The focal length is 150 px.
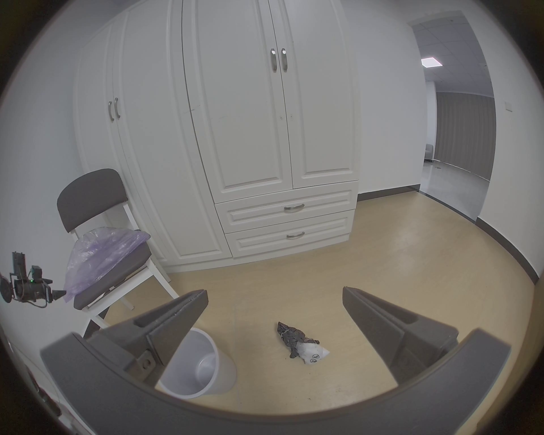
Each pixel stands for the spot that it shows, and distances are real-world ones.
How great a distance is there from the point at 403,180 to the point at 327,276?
5.604ft

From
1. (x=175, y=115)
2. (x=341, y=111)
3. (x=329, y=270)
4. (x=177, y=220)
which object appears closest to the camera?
(x=175, y=115)

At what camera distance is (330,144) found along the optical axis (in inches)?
25.11

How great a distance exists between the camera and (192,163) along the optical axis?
585 mm

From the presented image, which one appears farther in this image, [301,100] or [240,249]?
[240,249]

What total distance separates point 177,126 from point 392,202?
1.958 metres

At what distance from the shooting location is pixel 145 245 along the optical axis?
1.492 feet

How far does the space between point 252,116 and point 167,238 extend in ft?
2.583

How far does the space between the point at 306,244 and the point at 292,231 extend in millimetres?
158

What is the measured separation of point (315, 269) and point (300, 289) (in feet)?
0.544

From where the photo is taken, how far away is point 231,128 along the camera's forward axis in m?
0.546

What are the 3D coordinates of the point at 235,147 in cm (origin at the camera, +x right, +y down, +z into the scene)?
(-16.0, -30.4, 58.8)

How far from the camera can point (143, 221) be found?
2.182 ft

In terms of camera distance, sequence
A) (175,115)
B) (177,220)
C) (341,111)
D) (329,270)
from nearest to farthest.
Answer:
(175,115) → (341,111) → (177,220) → (329,270)

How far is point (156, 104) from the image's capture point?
0.426 m

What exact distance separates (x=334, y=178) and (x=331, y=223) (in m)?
0.275

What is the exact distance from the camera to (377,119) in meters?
1.081

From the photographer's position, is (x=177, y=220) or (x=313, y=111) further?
(x=177, y=220)

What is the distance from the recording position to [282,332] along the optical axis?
0.485 m

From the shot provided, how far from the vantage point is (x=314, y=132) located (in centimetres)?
60.2

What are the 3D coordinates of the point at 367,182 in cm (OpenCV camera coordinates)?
(101.8, -37.8, 139.4)

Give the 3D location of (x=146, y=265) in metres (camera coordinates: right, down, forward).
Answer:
(-0.467, 0.175, 0.425)

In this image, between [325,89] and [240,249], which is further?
[240,249]
